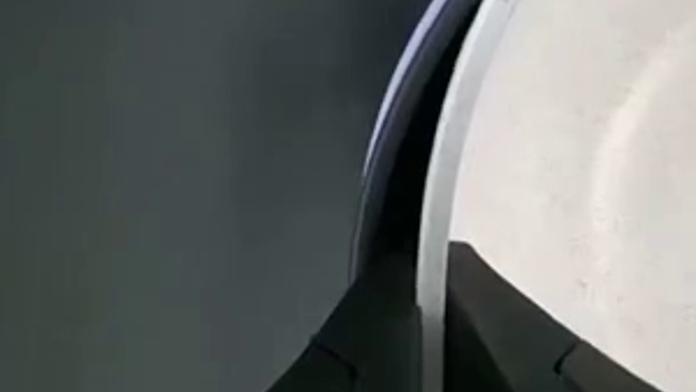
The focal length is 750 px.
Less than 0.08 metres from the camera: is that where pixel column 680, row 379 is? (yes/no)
no
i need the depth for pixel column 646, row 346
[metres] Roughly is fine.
0.13
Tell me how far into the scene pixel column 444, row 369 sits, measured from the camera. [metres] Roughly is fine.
0.09
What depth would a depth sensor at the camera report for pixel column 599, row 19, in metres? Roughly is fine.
0.12
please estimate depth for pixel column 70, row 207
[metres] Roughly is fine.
0.20
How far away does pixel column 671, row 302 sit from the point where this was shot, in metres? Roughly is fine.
0.13
